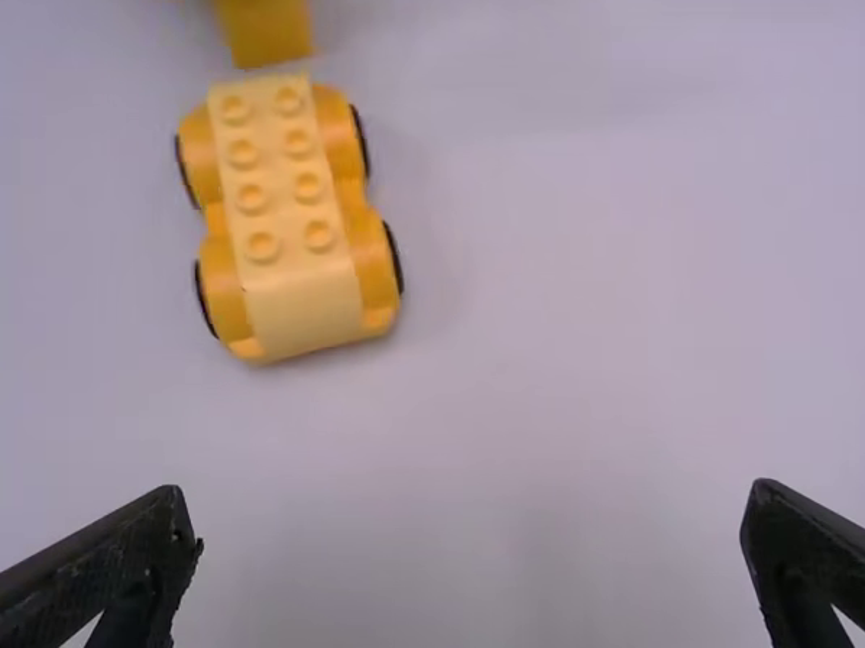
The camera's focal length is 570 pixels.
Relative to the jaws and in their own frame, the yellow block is 77 mm to the left, 75 mm up and 171 mm forward.
